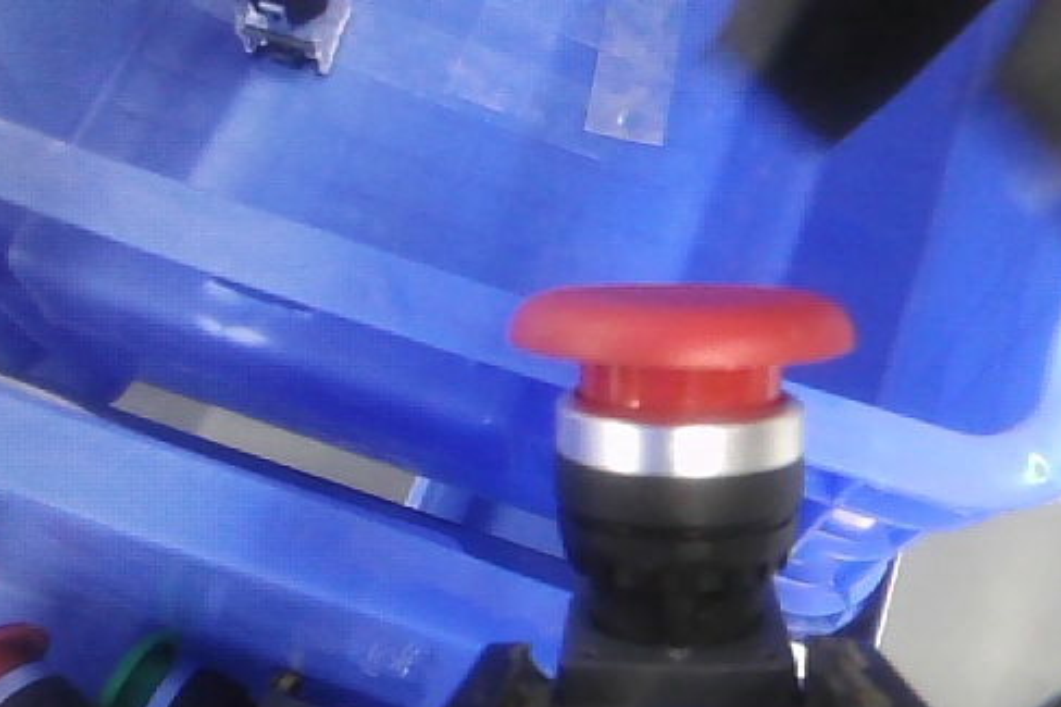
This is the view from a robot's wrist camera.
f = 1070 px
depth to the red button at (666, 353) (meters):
0.107
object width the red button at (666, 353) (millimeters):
15
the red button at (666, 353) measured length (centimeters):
3.2
